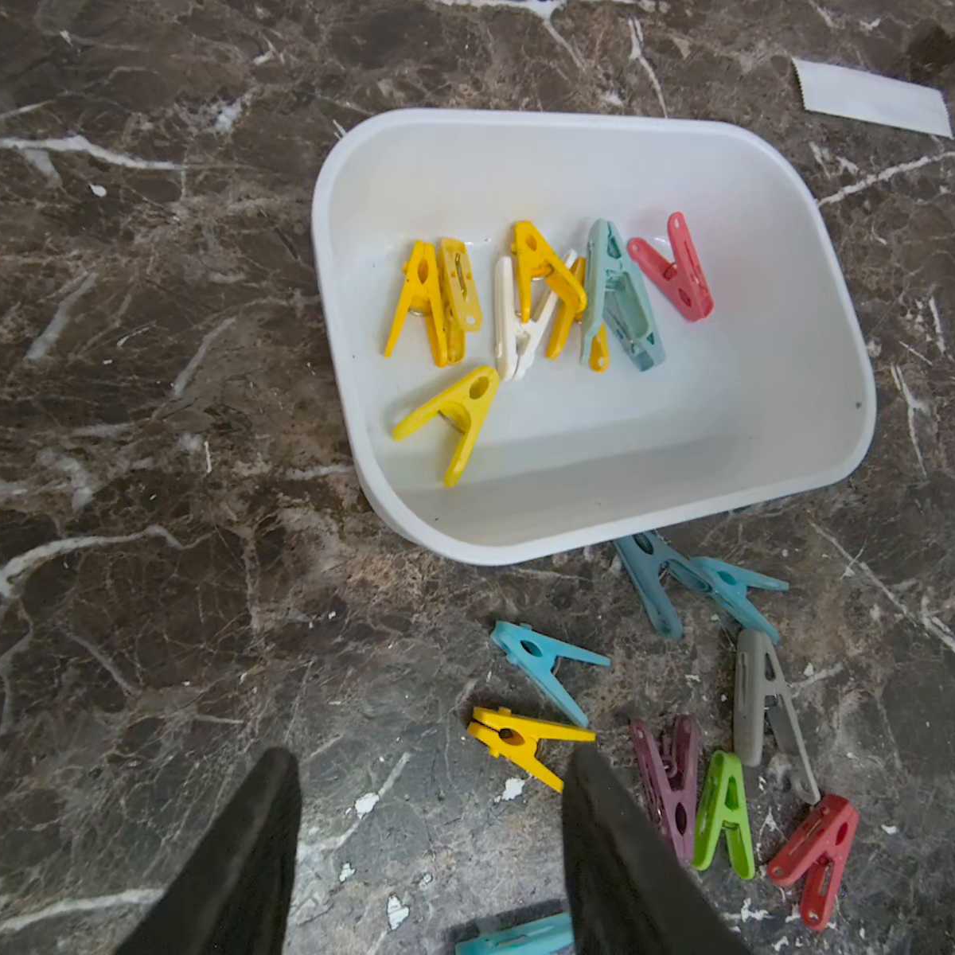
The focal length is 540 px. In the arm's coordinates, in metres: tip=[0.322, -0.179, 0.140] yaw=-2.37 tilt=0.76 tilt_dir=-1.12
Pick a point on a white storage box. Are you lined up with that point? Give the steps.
White storage box: pixel (333, 247)
Spot straight below the gripper: (336, 691)
Offset right in the picture ≈ -0.014 m
Offset up in the picture ≈ 0.149 m
Picture right, in the arm's axes = (cos(yaw), sin(yaw)) = (cos(-2.37), sin(-2.37)) = (-0.717, -0.697)
Picture up, in the arm's axes = (-sin(yaw), cos(yaw)) = (0.697, -0.717)
Move = offset right * picture right + offset up * picture up = -0.014 * (-0.717, -0.697) + 0.149 * (0.697, -0.717) = (0.114, -0.097) m
Goal = tip + move = (0.322, -0.179) + (0.114, -0.097) = (0.436, -0.276) m
Length of the move = sqrt(0.114^2 + (-0.097)^2) = 0.150 m
Lined up (within 0.02 m)? 0.150 >= 0.02, so no
